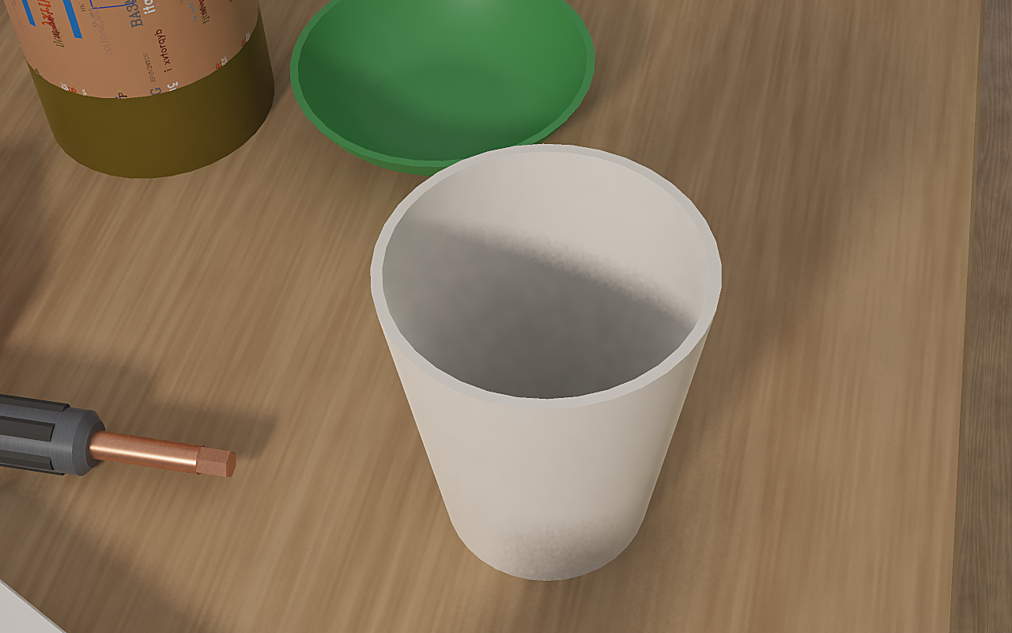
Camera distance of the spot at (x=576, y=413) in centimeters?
about 34.2 centimetres
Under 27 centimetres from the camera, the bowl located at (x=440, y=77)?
no
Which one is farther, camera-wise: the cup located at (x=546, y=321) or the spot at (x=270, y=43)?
the spot at (x=270, y=43)
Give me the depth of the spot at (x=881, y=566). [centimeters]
about 43.0 centimetres
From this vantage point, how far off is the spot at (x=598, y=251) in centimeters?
about 41.4 centimetres
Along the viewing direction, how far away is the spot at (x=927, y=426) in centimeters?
about 46.1 centimetres
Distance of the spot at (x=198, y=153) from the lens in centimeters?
about 53.8 centimetres
